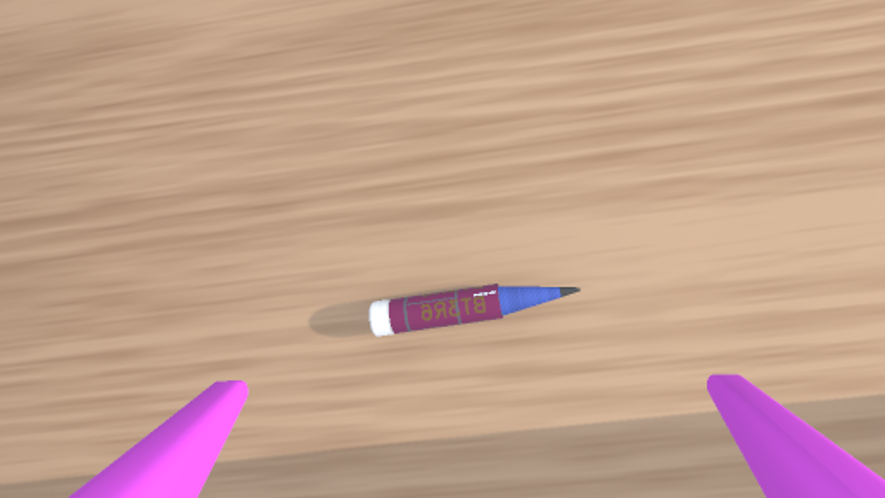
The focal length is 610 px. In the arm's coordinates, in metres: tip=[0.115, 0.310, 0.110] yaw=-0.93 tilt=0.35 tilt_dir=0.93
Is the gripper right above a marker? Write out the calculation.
Marker: at (457, 306)
Spot straight below the gripper: (505, 312)
Gap right in the image ≈ -0.019 m
Gap up in the image ≈ 0.003 m
Image right, in the arm's axes = (cos(yaw), sin(yaw)) = (cos(-0.93), sin(-0.93)) = (0.598, -0.802)
Image up, in the arm's axes = (-sin(yaw), cos(yaw)) = (0.802, 0.598)
Move = gap right × image right + gap up × image up = -0.019 × (0.598, -0.802) + 0.003 × (0.802, 0.598) = (-0.009, 0.017) m
Goal = tip + move = (0.115, 0.310) + (-0.009, 0.017) = (0.106, 0.327) m
Length of the move = √((-0.009)² + 0.017²) = 0.019 m
Lined up (within 0.02 m)? 0.019 < 0.02, so yes
